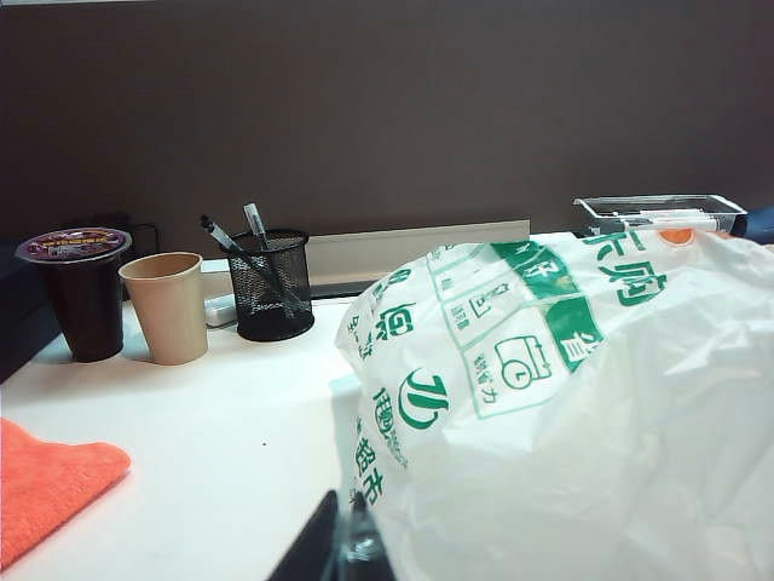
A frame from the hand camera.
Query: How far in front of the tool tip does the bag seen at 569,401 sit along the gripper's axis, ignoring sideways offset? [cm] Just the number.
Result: 9.2
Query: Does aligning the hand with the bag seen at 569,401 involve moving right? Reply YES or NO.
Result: YES
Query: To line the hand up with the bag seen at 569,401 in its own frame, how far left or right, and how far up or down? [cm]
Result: 7.1 to the right; 5.2 down
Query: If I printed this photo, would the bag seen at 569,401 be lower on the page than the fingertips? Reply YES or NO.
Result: NO
